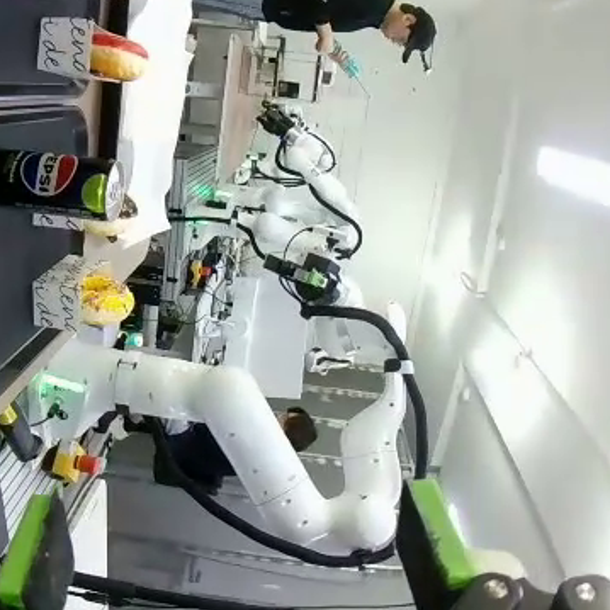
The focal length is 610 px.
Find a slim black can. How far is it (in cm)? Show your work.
Position in the image: (43, 180)
Endpoints: (52, 211), (59, 155)
Size in the image = √((59 − 52)² + (211 − 155)²) = 56 px
True size ≈ 4.6 cm
Depth = focal length × true size ÷ size in the image = 610 × 4.6 ÷ 56 = 50.1 cm
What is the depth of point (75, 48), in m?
0.53
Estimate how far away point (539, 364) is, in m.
2.85
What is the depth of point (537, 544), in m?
2.65
